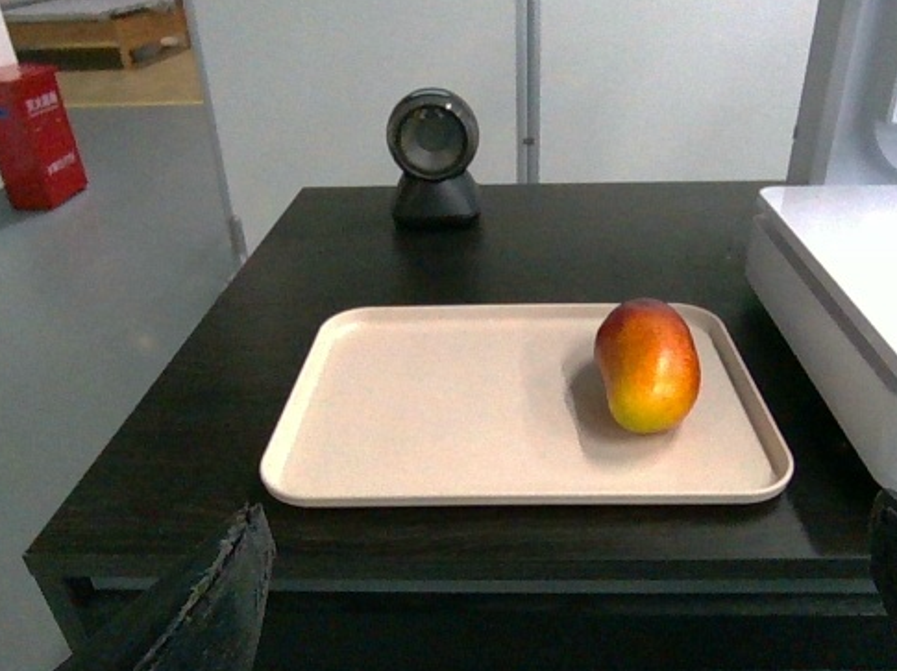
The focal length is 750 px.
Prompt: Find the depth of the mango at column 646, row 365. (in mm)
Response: 436mm

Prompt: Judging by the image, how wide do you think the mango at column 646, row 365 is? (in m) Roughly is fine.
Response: 0.06m

